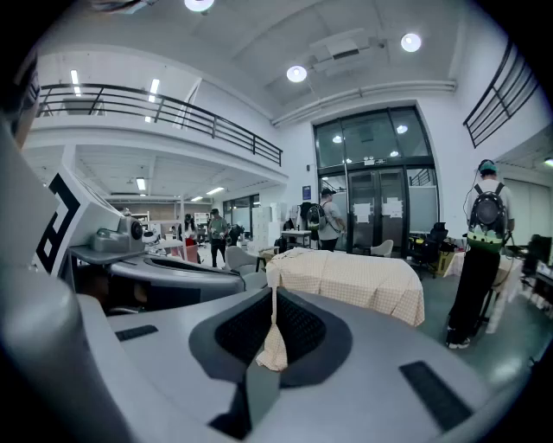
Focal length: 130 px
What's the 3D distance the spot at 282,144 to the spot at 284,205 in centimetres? 230 cm
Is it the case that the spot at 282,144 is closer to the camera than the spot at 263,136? no
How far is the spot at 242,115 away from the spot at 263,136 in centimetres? 96 cm
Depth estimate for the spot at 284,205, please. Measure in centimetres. 449 cm
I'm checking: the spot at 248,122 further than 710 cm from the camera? no
